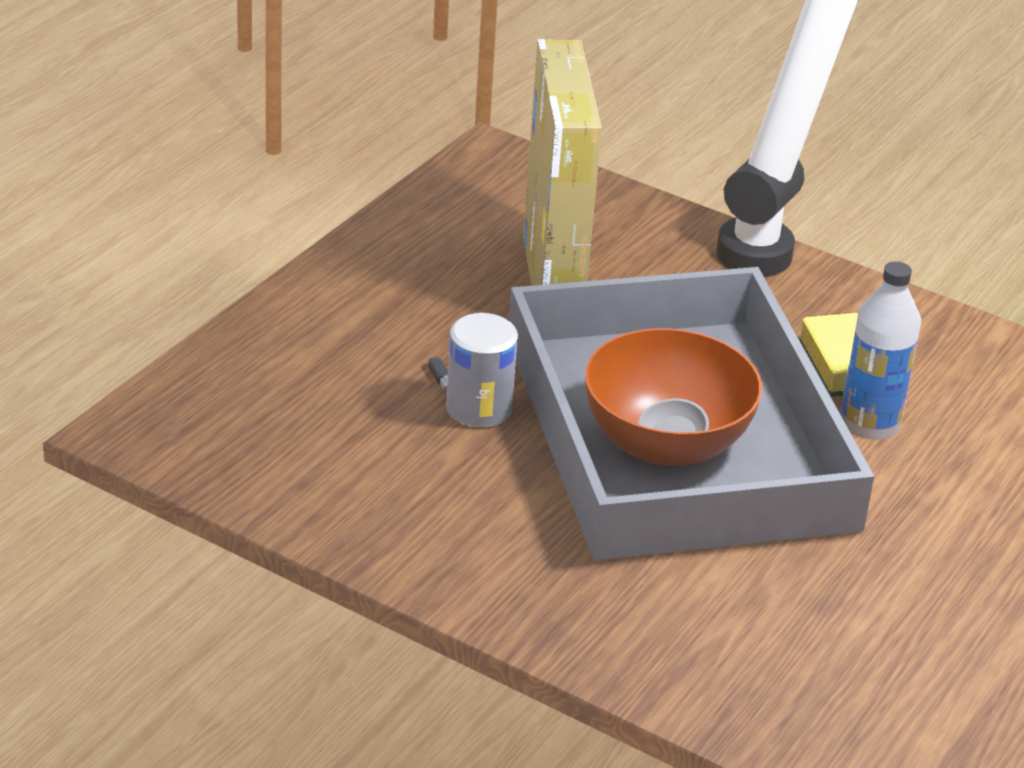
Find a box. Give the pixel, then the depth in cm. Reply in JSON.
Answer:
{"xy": [561, 165], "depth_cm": 271.0}

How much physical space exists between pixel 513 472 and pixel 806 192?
5.895 ft

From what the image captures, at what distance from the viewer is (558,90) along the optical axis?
9.012 feet

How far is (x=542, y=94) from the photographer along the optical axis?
2.797 meters

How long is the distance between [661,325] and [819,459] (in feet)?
0.953

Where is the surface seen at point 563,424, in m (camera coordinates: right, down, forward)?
(0.055, 0.044, 2.594)

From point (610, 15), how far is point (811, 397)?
224.5cm

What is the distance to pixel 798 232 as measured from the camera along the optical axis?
4182 mm

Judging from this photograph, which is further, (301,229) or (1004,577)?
(301,229)

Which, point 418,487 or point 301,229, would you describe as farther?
point 301,229

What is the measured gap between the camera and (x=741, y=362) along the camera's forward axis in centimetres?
268.2

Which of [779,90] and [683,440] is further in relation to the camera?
[779,90]

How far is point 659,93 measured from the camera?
179.01 inches

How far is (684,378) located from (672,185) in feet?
5.239

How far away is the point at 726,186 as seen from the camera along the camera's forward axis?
114.98 inches

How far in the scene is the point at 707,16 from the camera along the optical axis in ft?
15.777

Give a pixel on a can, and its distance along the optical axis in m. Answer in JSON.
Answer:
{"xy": [481, 370], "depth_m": 2.637}

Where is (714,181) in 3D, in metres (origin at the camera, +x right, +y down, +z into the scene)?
(0.362, -0.362, 4.302)

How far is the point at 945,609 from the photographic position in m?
2.487
